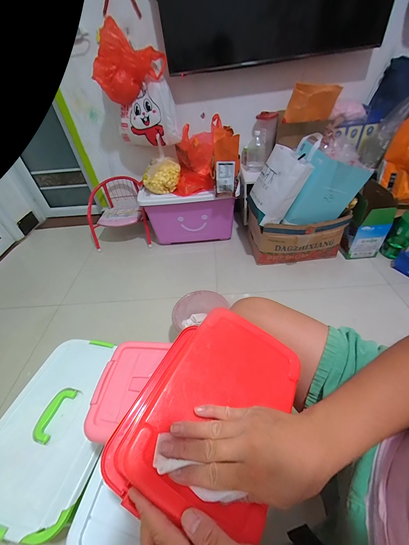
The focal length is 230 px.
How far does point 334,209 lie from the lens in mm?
1100

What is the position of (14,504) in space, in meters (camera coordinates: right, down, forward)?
(-0.387, 0.472, 0.472)

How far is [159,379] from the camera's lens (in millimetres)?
417

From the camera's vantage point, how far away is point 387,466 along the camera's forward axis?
10.62 inches

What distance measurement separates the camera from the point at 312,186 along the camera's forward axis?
0.993 metres

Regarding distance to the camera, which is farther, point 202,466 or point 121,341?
point 121,341

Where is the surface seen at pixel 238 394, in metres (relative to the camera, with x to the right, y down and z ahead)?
(0.042, 0.152, 0.289)

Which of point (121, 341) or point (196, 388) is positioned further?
point (121, 341)

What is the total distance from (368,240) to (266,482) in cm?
131.5

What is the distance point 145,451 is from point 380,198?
1419mm

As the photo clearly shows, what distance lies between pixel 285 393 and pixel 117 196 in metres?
1.729

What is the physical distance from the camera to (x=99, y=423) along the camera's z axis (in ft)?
1.374

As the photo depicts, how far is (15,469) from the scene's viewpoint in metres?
0.514

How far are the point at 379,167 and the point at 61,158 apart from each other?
213.8 cm

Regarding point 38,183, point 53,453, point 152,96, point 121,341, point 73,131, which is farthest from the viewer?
point 38,183

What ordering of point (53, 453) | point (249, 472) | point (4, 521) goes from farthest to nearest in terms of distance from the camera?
point (53, 453) > point (4, 521) > point (249, 472)

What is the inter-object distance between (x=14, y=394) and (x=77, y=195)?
1.680m

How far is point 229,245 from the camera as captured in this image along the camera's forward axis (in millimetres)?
1480

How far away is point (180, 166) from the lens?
1.374 m

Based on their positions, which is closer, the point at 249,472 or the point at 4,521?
the point at 249,472

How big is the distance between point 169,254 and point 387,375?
135.5 cm

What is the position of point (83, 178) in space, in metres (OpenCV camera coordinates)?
(-1.002, -0.777, 1.916)

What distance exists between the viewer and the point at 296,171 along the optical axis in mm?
936
